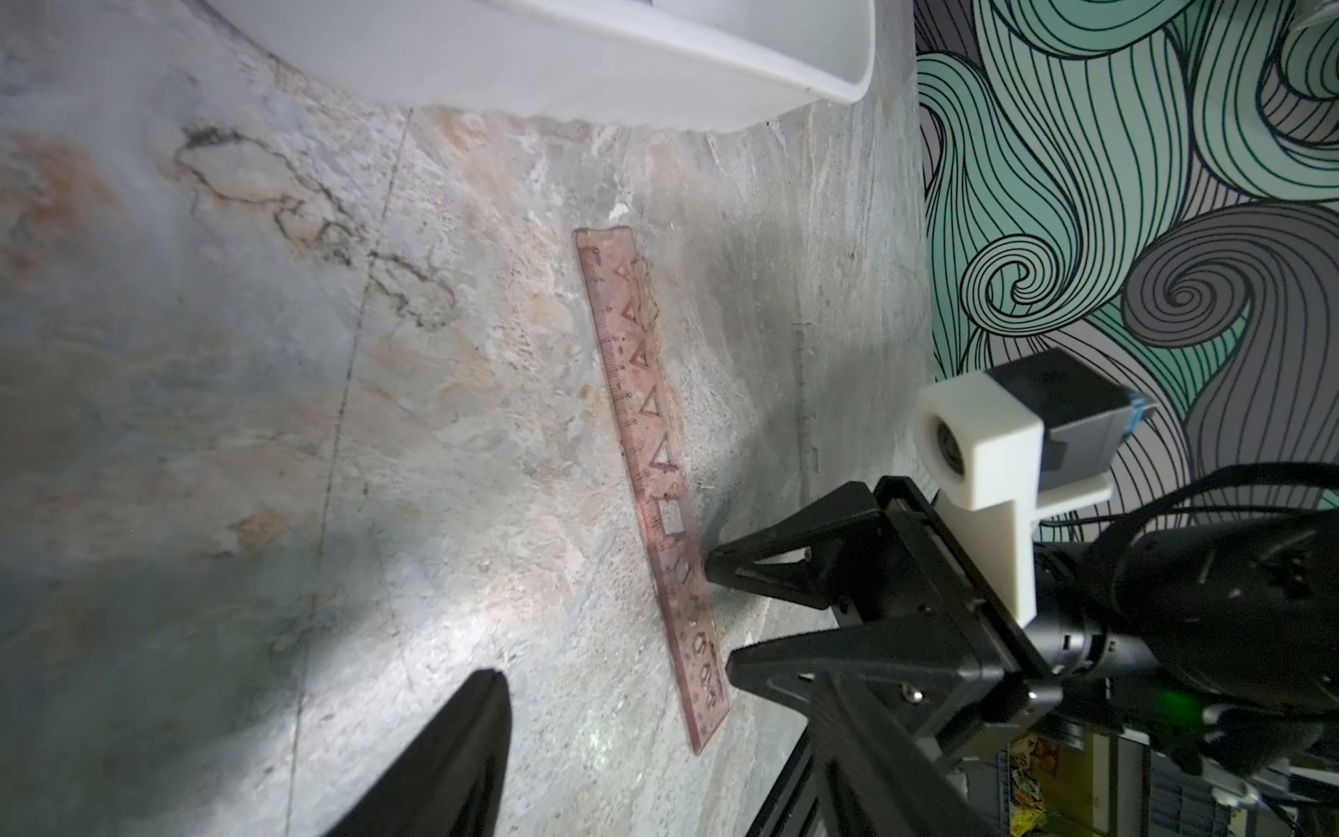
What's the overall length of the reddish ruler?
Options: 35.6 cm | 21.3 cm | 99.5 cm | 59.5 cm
21.3 cm

